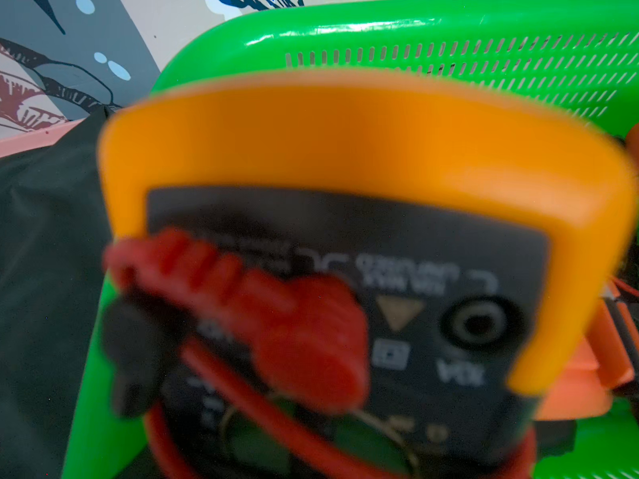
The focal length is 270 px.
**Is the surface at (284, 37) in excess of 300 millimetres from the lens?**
No

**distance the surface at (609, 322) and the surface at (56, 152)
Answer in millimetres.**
About 343 millimetres

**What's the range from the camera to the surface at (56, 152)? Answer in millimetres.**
About 209 millimetres

